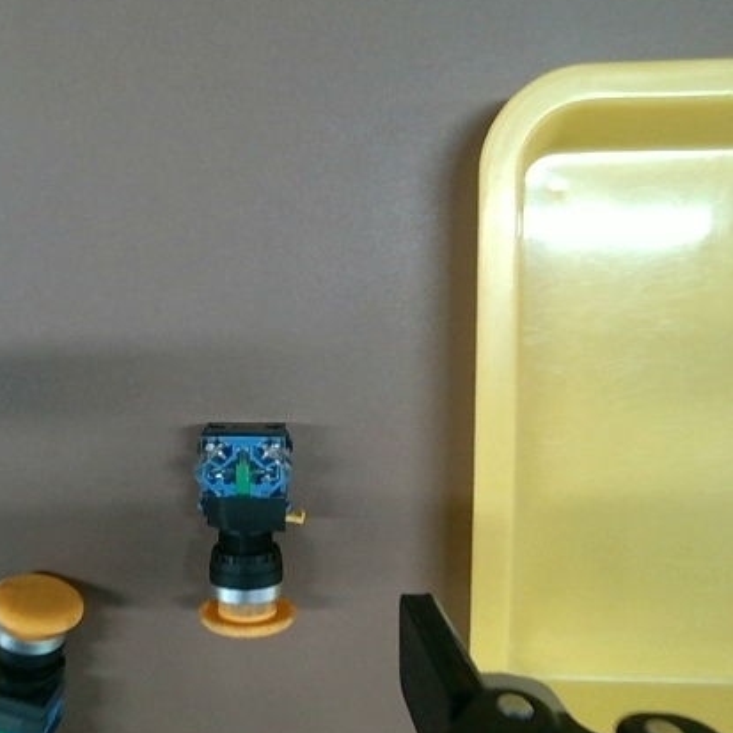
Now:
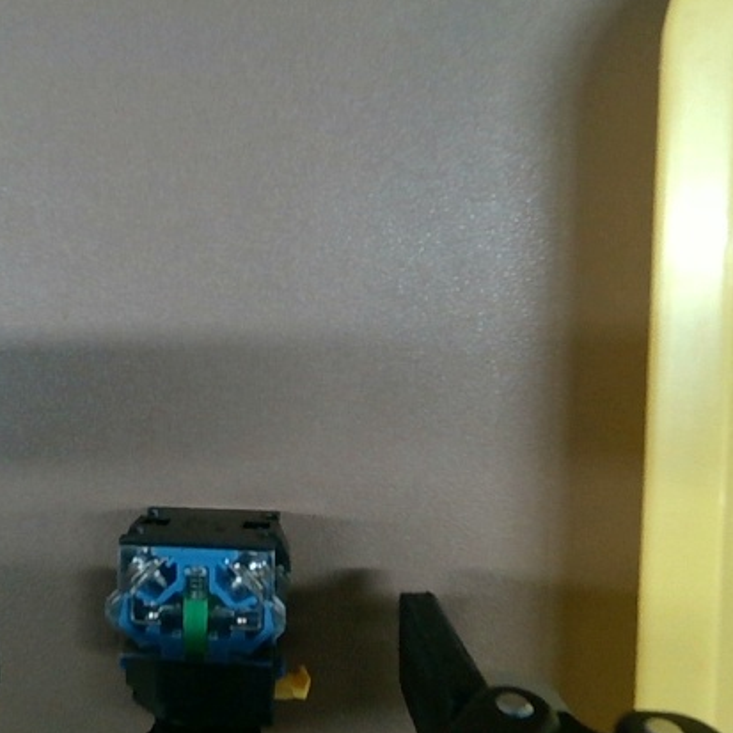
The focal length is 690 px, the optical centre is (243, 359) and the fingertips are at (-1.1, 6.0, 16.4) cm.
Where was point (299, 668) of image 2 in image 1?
[298, 508]
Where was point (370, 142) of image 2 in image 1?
[332, 208]
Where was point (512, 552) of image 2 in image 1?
[417, 442]
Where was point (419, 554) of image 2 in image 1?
[365, 444]
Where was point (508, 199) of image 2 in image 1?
[413, 241]
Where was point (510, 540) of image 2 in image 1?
[417, 435]
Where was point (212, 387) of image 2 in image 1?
[244, 352]
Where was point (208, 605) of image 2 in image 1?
[249, 468]
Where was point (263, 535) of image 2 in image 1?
[278, 431]
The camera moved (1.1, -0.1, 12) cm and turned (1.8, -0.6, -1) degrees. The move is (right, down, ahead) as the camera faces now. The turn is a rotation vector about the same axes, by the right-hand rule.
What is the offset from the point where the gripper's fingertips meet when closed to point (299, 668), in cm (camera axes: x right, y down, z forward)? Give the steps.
Match in image 1: (298, 508)
Lens distortion: small
Corrected for the turn = (298, 508) rotated by (-1.8, 0.6, 1) degrees = (303, 532)
Disparity in y = 532 - 668 = -136 px
Pixels from centre = 532 - 359 = 173 px
Depth = (focal length · move down - pixels from centre · move ahead) / disparity = (690 · (-0.1) - 173 · 12) / (-136) = (-69 - 2076) / (-136) = -2145 / (-136) = 15.8 cm
Right of the camera = (x - centre x) · depth / focal length = (299 - 243) · 15.8 / 690 = 1.3 cm
Down from the camera = (y - centre y) · depth / focal length = (668 - 359) · 15.8 / 690 = 7.1 cm
From the fingertips = (right, down, depth) - fingertips = (1.3, 7.1, 15.8) - (-1.1, 6.0, 16.4) = (2.4, 1.1, -0.6) cm
Between the fingers? maybe
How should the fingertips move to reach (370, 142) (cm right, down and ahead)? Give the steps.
Match in image 1: (332, 208)
Lens distortion: small
Corrected for the turn = (332, 208) rotated by (-1.8, 0.6, 1) degrees = (341, 232)
Disparity in y = 232 - 142 = 90 px
Pixels from centre = 232 - 359 = -127 px
Depth = (focal length · move down - pixels from centre · move ahead) / disparity = (690 · (-0.1) - (-127) · 12) / 90 = (-69 - (-1524)) / 90 = 1455 / 90 = 16.2 cm
Right of the camera = (x - centre x) · depth / focal length = (370 - 243) · 16.2 / 690 = 3.0 cm
Down from the camera = (y - centre y) · depth / focal length = (142 - 359) · 16.2 / 690 = -5.1 cm
From the fingertips = (right, down, depth) - fingertips = (3.0, -5.1, 16.2) - (-1.1, 6.0, 16.4) = (4.1, -11.1, -0.2) cm
Between the fingers? no
